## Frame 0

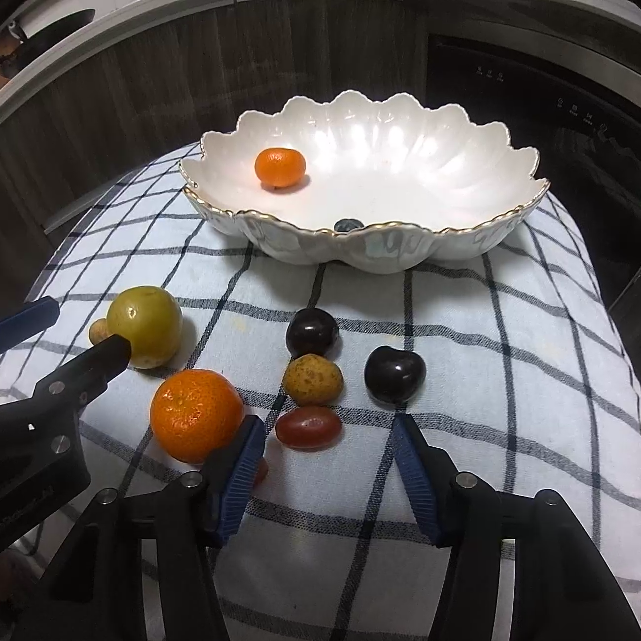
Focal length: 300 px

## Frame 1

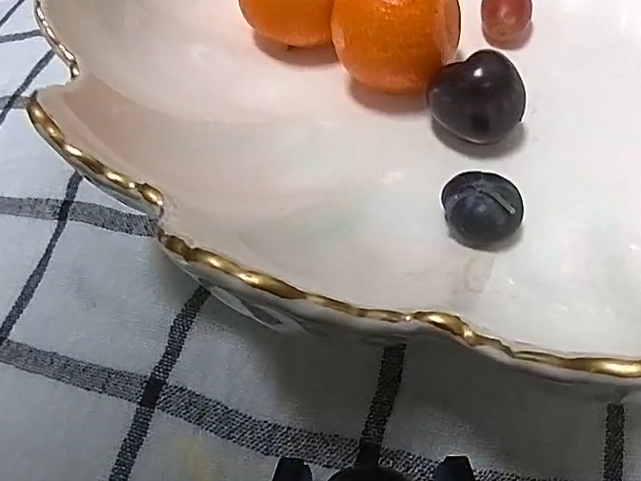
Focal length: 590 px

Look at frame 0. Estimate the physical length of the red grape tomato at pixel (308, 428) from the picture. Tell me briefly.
Roughly 3.0 cm at its longest.
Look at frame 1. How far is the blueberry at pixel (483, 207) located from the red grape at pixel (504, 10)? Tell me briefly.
My estimate is 9.3 cm.
